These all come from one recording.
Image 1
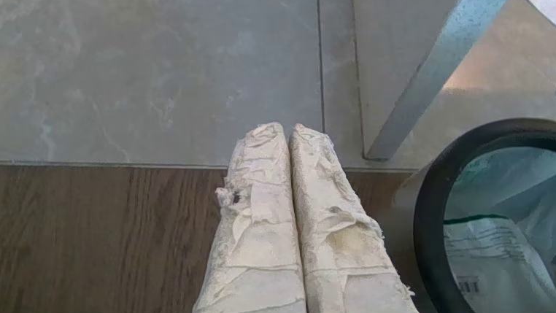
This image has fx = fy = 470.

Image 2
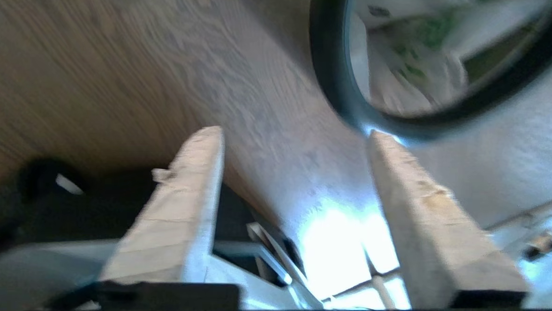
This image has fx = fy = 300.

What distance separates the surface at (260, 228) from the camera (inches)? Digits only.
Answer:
24.5
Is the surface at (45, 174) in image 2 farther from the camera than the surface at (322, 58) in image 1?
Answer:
No
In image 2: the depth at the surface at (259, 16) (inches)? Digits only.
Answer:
19.0
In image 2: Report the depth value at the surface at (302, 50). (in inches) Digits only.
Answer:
21.1
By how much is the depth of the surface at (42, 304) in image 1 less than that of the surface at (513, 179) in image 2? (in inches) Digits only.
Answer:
10.1
